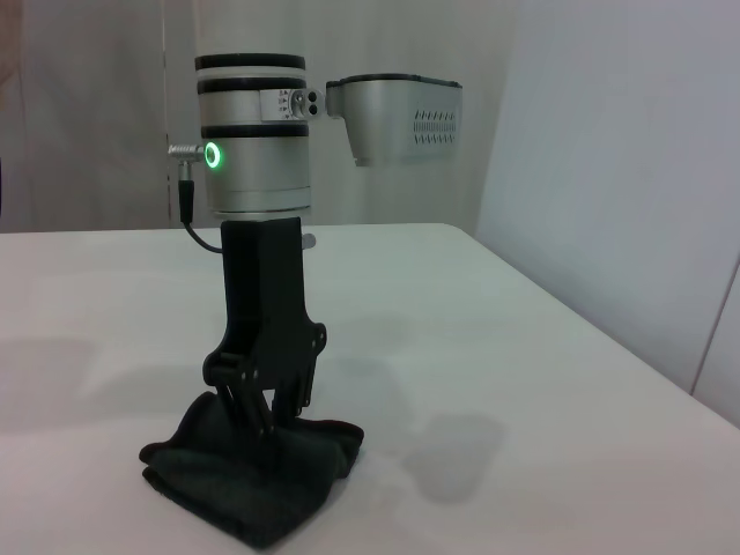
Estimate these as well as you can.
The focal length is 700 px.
1. I want to know how far the surface at [66, 527] is from the camera.
Approx. 37.4 centimetres
2. How far is the surface at [718, 78] from me, looking through this camera?
Approx. 59.8 centimetres
3. Guess how far the surface at [201, 322] is from the lens.
Approx. 59.7 centimetres
4. In terms of distance to the camera, which is greater: the surface at [636, 347] or the surface at [685, 413]?
The surface at [636, 347]
5. How much distance separates the camera from the surface at [401, 397]?
Approx. 52.7 centimetres
